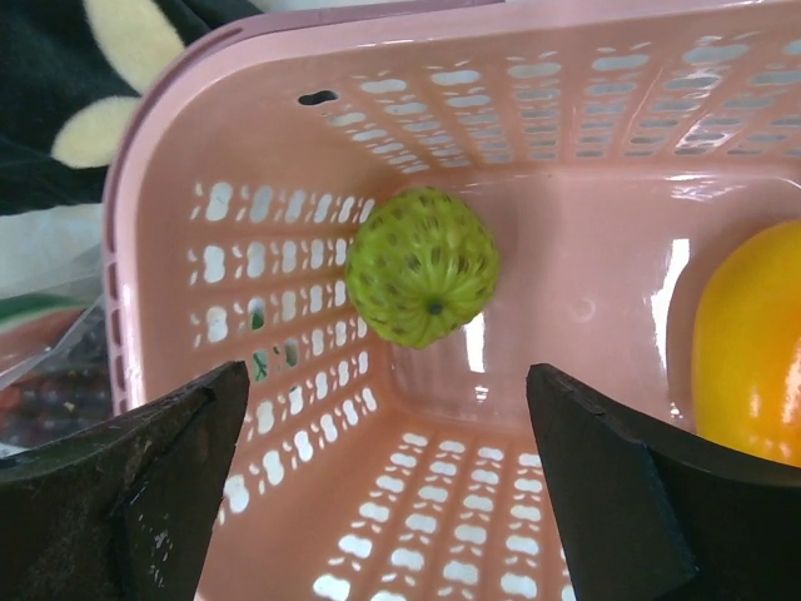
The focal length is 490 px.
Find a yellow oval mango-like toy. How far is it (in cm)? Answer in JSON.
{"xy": [746, 337], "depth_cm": 20.5}
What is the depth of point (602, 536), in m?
0.10
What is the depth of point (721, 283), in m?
0.22
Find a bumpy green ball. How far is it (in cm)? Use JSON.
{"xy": [423, 262], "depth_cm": 21.4}
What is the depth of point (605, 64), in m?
0.13
